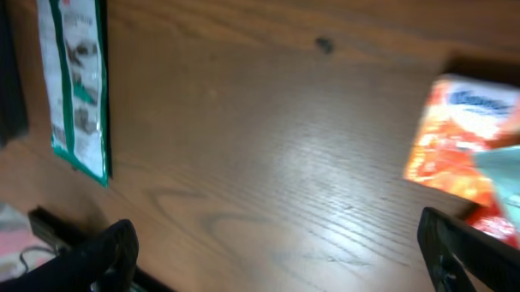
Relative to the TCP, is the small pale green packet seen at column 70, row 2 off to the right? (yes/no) No
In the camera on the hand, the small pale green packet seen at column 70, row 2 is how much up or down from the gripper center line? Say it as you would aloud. Eight centimetres up
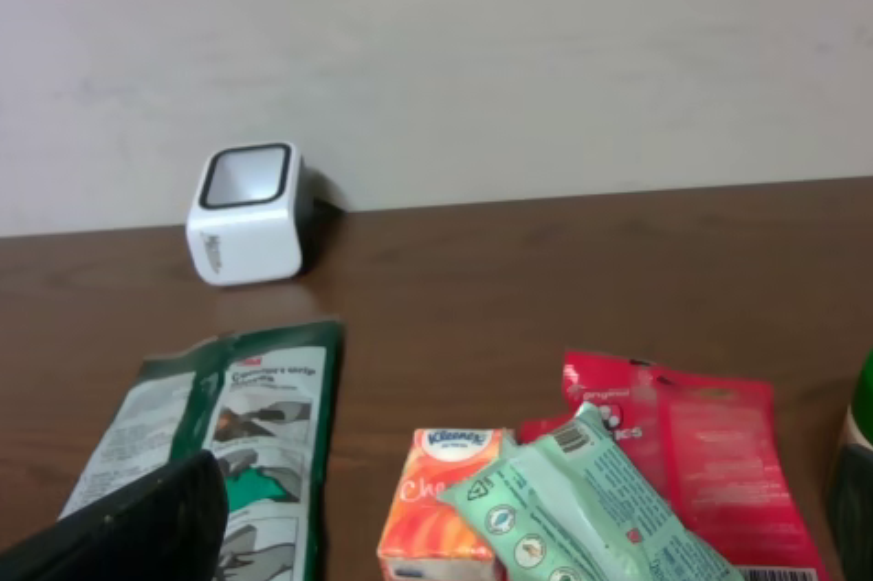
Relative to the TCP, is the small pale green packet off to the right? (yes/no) Yes
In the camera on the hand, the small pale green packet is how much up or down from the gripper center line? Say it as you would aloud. Ten centimetres down
